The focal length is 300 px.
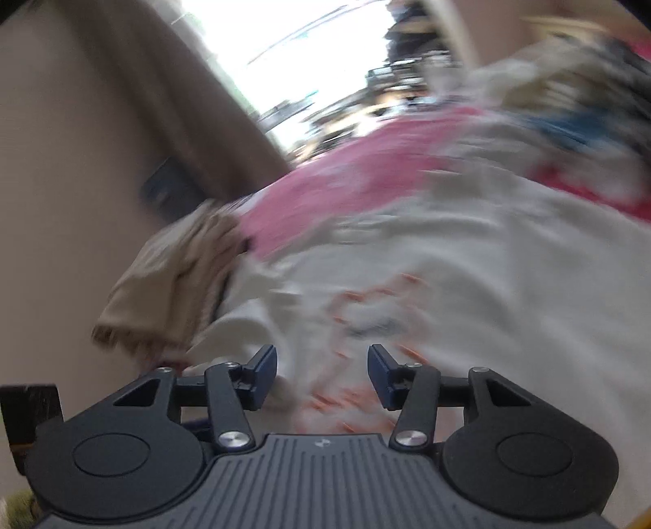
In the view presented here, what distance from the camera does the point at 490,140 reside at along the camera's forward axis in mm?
351

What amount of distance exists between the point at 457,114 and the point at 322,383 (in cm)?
54.1

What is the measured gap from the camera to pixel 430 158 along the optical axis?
17.22 inches

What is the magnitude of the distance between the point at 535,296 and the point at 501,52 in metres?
1.58

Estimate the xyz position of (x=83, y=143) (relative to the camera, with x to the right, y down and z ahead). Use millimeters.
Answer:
(-1275, -727, 1109)

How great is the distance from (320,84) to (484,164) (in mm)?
2703

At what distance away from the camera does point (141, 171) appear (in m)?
1.46

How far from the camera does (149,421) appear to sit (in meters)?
0.06

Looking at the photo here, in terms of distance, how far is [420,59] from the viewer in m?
1.50

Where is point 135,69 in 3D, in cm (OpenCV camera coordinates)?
(-99.8, -111.6, 108.1)

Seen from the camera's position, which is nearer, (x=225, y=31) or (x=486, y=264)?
(x=486, y=264)

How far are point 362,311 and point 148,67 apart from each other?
1702 millimetres

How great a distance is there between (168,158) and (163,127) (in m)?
0.19

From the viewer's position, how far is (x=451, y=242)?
0.987 ft

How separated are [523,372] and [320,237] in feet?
1.11

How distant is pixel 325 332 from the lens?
31.9cm

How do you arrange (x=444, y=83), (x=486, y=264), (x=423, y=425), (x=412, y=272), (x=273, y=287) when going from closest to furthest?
(x=423, y=425)
(x=486, y=264)
(x=412, y=272)
(x=273, y=287)
(x=444, y=83)

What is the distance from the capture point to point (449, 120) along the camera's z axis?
1.602 ft

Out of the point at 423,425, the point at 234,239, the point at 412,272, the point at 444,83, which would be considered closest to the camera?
the point at 423,425

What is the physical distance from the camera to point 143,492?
36 millimetres

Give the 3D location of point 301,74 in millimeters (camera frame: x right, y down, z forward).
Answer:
(-222, -2045, 2510)

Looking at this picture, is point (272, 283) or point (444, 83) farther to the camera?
point (444, 83)

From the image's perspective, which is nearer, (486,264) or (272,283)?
(486,264)
